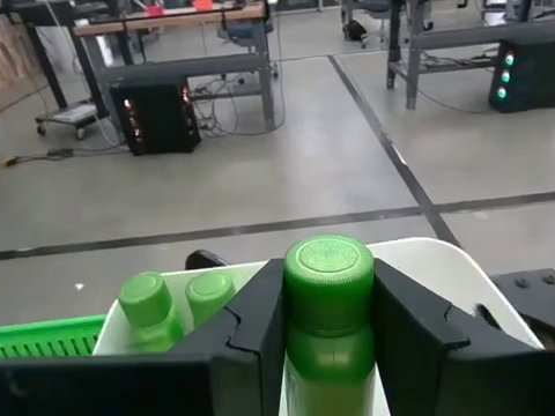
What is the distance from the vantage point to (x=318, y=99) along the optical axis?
337.4 centimetres

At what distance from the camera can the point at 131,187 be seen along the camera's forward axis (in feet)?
7.69

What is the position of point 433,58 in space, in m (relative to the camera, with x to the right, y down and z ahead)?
(1.308, -1.261, 3.082)

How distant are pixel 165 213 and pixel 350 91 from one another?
2.23 meters

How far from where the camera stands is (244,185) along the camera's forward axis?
7.321ft

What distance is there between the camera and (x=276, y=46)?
4.87 meters

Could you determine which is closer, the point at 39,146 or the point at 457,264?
the point at 457,264

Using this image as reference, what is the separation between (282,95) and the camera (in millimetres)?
3596

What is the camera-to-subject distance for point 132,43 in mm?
3109

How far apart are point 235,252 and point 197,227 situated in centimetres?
31.5

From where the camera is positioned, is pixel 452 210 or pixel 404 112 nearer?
pixel 452 210

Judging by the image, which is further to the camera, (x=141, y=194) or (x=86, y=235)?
(x=141, y=194)

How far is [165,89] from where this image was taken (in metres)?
2.47

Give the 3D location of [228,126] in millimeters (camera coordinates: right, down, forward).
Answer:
(-388, -648, 2997)

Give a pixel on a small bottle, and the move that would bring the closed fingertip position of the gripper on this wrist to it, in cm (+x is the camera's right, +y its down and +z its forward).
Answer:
(323,306), offset (-0.5, 0.5, -2.2)

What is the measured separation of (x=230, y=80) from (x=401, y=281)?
3.21 meters

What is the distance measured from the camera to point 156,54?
3.28 metres

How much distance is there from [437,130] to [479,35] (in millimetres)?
815

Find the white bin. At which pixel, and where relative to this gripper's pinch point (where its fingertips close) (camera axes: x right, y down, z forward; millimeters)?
(431,272), offset (75, 19, 108)
